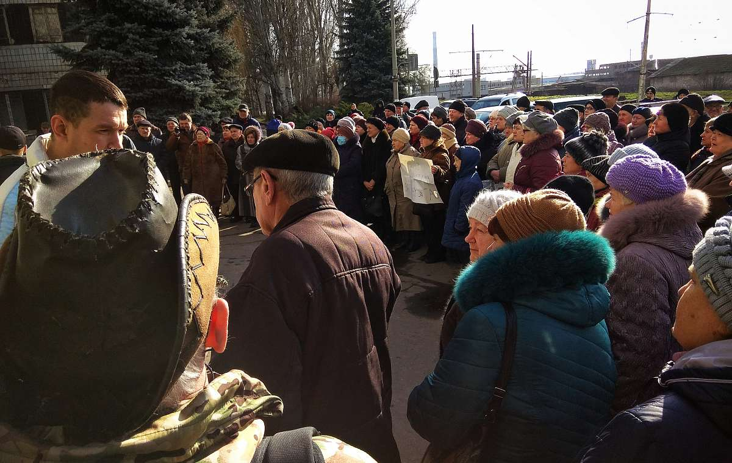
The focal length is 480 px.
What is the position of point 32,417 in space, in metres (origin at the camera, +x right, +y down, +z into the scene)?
(-0.55, 0.31, 0.79)

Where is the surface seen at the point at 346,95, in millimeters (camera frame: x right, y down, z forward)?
(-1151, -8130, 28641)

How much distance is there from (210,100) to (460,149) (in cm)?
1079

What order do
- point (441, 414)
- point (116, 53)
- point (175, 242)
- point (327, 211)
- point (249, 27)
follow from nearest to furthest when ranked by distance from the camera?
point (175, 242) → point (441, 414) → point (327, 211) → point (116, 53) → point (249, 27)

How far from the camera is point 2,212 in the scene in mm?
1503

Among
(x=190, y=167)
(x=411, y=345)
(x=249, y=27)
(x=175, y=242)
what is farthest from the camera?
(x=249, y=27)

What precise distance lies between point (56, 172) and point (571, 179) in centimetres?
337

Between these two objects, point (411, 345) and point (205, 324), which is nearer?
point (205, 324)

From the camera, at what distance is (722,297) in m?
1.34

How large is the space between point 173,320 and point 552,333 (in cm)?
132

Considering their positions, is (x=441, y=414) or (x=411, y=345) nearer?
(x=441, y=414)

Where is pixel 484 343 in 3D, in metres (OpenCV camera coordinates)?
(0.41, 0.39, 1.64)

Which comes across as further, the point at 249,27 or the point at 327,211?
the point at 249,27

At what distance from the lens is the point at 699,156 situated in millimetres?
5570

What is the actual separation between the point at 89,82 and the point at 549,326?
2339 millimetres

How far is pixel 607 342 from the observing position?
1812 millimetres

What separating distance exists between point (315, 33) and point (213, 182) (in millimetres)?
20610

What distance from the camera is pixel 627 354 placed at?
209 cm

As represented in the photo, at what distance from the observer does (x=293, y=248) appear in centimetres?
184

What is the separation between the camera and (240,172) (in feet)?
32.4

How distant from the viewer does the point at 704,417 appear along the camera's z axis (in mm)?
1186

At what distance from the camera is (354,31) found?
27922 millimetres

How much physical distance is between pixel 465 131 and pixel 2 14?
20.6 metres
